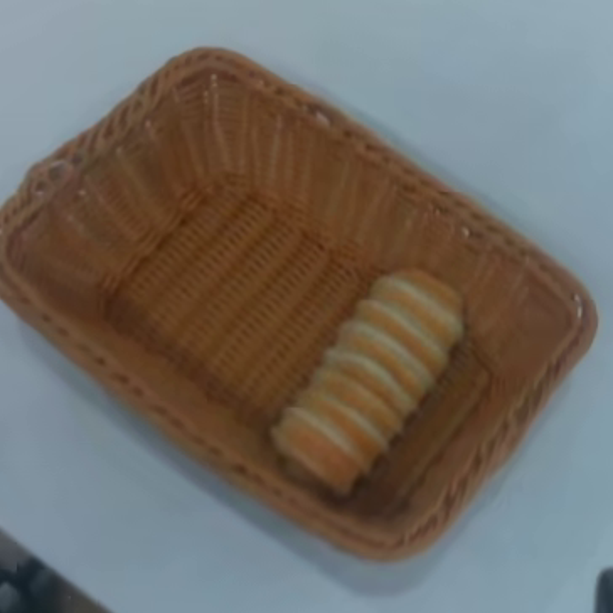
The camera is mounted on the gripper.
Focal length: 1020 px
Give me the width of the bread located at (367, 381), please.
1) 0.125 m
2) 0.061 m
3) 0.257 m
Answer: 2
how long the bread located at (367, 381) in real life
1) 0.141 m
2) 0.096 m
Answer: 1
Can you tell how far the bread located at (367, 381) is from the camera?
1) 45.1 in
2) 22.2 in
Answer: 2
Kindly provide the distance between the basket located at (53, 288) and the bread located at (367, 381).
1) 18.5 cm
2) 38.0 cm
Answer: 1
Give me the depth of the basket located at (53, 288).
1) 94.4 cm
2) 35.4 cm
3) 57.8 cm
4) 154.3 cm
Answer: 3
